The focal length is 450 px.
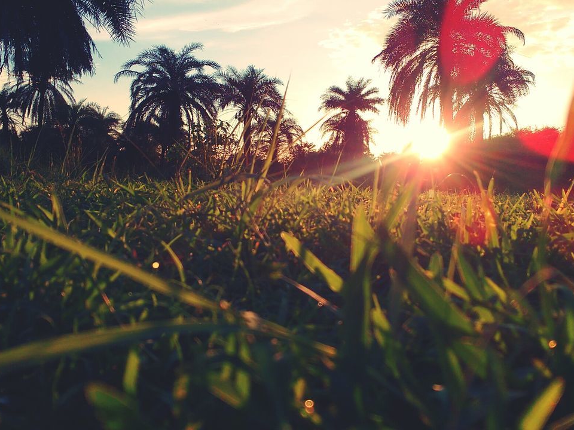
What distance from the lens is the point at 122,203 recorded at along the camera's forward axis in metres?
2.10

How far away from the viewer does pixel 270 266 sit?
47.2 inches

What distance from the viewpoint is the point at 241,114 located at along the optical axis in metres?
2.23

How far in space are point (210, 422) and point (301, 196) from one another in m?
1.68

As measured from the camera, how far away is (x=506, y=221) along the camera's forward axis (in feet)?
6.66

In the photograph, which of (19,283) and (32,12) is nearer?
(19,283)

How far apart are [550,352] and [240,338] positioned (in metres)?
0.50

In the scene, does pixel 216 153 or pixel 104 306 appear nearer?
pixel 104 306

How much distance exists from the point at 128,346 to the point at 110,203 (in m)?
1.61

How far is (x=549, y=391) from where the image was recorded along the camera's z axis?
0.50m

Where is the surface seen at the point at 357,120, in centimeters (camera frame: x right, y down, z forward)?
(572, -758, 3621)

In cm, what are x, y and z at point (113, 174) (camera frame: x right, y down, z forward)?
(-150, -35, 393)

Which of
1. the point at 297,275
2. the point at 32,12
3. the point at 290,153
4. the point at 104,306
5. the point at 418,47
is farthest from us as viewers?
the point at 418,47

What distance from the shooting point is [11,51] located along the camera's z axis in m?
16.1

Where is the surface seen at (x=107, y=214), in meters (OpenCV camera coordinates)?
(-0.74, 0.00, 1.88)

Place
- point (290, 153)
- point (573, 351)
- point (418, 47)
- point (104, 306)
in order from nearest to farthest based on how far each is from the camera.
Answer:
point (573, 351), point (104, 306), point (290, 153), point (418, 47)

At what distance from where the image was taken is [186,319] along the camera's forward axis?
0.92 m

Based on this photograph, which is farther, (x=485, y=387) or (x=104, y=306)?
(x=104, y=306)

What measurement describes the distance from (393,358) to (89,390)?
0.41m

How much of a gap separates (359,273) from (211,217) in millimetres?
1166

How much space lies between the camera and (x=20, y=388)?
0.77 meters

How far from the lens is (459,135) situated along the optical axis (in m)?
20.2

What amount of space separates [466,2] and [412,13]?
96.2 inches
